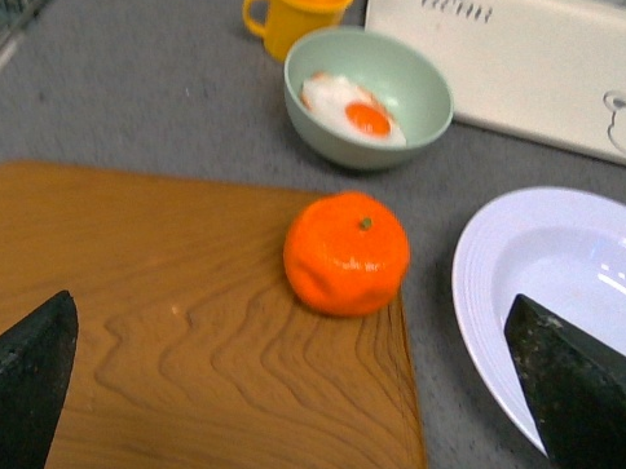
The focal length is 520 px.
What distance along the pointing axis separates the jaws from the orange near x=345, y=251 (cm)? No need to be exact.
About 17 cm along the axis.
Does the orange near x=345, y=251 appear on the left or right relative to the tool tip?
Right, that's it.
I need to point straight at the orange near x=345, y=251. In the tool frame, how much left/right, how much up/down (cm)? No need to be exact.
It's 5 cm to the right and 10 cm down.
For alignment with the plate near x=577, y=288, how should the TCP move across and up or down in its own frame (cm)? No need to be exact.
The alignment correction needed for the plate near x=577, y=288 in the end effector's frame is 24 cm to the right and 17 cm down.
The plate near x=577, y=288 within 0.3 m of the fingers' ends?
no
